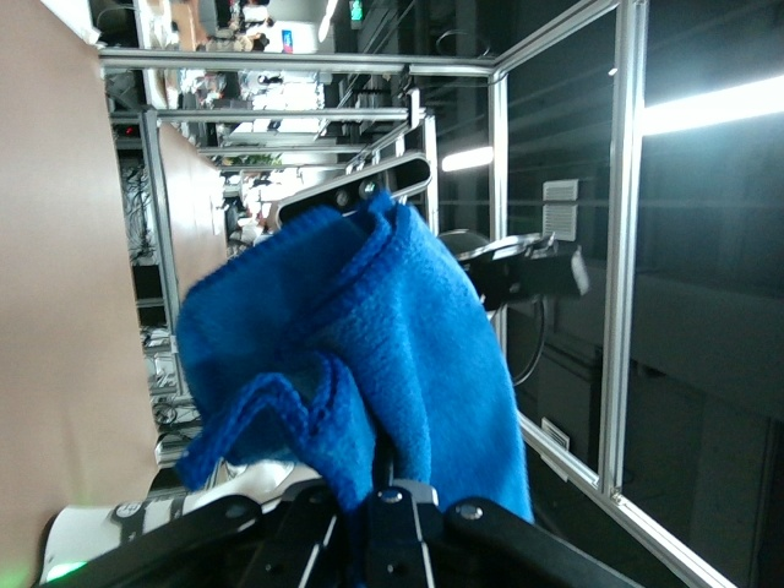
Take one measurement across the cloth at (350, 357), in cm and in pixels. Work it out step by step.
Physical span ≈ 10.1 cm
Edge pixels: (181, 357), (502, 357)
Span in pixels = 502 − 181 = 321 px
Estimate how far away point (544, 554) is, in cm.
9.6
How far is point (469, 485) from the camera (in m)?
0.15
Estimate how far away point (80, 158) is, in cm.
102.3
